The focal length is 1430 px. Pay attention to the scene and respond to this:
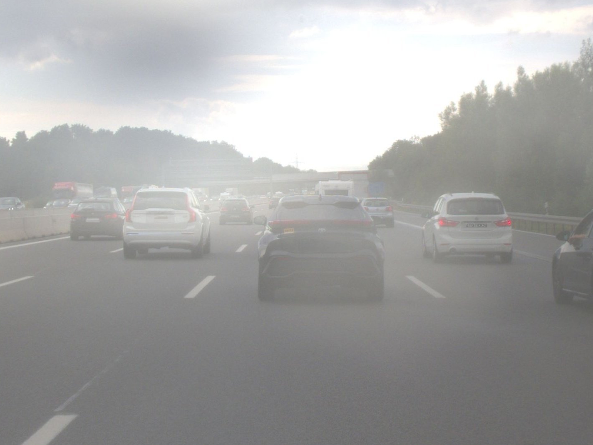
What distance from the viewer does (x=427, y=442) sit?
8.67 meters

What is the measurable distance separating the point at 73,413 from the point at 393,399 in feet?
7.74

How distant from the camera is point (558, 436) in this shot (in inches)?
353

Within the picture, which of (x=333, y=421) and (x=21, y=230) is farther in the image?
(x=21, y=230)

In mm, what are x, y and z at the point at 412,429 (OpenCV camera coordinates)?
(744, 1317, 9153)

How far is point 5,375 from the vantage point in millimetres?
11820

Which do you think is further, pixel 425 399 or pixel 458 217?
pixel 458 217

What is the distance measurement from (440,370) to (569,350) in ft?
6.94

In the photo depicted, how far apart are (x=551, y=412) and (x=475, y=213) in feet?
70.5

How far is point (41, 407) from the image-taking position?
10021 mm

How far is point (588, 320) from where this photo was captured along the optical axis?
54.5 ft

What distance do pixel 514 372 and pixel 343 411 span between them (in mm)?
2886

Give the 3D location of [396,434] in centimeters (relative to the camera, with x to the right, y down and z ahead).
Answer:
(62, 132, 894)

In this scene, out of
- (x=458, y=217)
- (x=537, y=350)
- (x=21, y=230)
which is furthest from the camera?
(x=21, y=230)

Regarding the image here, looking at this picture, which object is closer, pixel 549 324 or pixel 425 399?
pixel 425 399

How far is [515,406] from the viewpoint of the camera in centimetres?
1013

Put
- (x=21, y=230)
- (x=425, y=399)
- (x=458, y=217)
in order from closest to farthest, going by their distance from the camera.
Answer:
(x=425, y=399) → (x=458, y=217) → (x=21, y=230)

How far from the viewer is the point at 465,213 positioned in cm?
3116

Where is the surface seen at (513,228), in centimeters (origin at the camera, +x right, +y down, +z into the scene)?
(472, 12, 3112)

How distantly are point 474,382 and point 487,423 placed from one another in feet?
7.27

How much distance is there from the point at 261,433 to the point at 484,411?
187cm

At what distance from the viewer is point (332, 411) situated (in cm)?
979

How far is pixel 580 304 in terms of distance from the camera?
16.2m
